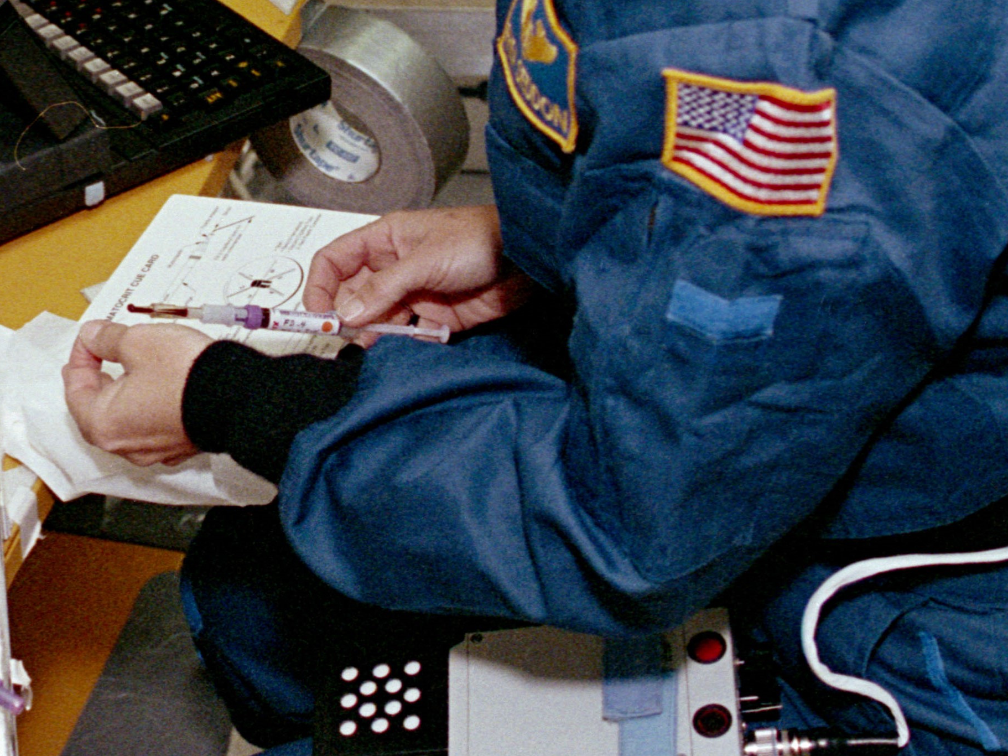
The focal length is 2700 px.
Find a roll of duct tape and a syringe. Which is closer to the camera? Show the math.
Roll of duct tape: at (369, 121), depth ≈ 164.8 cm
Syringe: at (290, 322), depth ≈ 136.0 cm
Compare the depths: 136.0 < 164.8
Answer: syringe
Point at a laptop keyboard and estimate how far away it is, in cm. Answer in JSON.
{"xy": [138, 29], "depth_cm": 151.7}
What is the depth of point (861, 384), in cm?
108.0
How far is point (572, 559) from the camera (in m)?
1.145
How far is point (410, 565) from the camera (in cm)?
119.3
